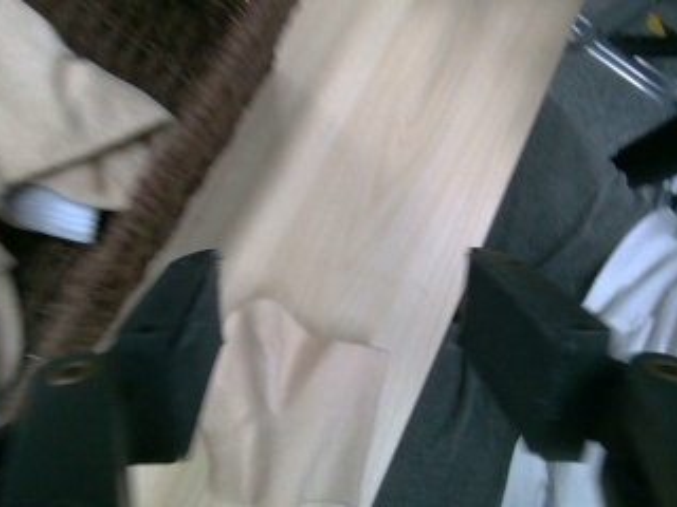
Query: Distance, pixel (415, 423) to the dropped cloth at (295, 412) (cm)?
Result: 13.1 cm
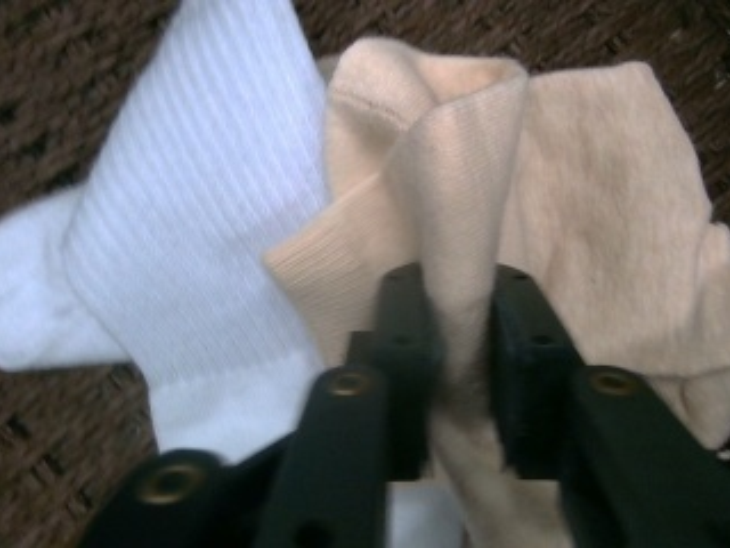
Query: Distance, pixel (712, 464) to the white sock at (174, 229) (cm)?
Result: 10.4 cm
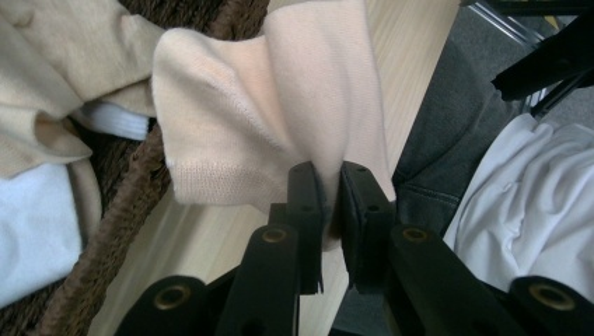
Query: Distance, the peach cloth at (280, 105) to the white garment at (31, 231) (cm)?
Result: 16.5 cm
